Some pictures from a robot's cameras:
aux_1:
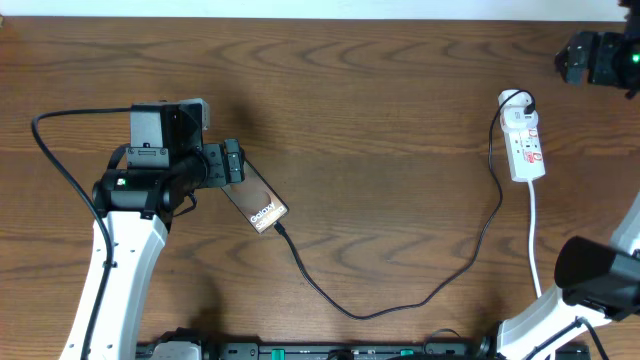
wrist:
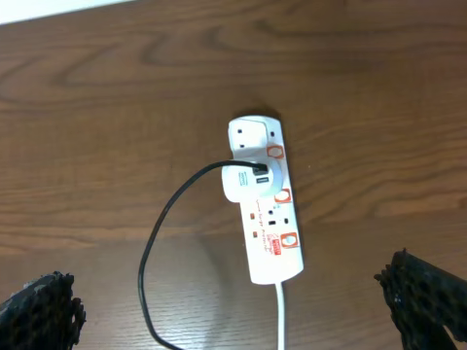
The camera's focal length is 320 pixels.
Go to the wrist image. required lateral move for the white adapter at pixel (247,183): Right.
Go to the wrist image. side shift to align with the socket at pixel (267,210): Right: 60 millimetres.
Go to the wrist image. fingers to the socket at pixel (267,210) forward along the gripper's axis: 260 millimetres.
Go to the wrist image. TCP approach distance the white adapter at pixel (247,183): 252 millimetres.
